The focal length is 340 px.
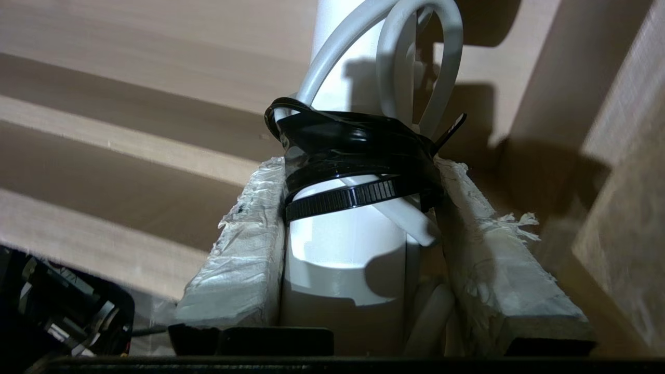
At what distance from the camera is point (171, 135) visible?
239 mm

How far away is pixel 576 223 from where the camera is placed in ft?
0.540

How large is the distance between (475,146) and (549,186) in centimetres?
10.2

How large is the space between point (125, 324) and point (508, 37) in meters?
0.603

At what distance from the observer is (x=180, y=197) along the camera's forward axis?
194 millimetres

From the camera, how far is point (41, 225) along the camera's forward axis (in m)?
0.161

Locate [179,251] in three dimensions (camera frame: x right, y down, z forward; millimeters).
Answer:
(-72, 29, 154)

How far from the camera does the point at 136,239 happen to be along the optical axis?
0.515 ft

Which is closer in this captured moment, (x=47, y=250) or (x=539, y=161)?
(x=47, y=250)

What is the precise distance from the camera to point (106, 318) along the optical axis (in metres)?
0.502

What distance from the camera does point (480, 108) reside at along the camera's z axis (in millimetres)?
272

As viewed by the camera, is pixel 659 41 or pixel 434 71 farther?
pixel 434 71

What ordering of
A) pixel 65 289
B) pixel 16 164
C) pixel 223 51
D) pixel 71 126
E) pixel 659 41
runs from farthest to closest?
1. pixel 65 289
2. pixel 223 51
3. pixel 71 126
4. pixel 16 164
5. pixel 659 41

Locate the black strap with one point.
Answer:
(353, 156)

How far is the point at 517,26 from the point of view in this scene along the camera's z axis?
0.247 m

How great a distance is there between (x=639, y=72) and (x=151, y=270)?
0.234 m

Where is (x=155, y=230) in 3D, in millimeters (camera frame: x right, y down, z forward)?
(-88, 20, 163)

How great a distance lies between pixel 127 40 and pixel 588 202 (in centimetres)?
41.0
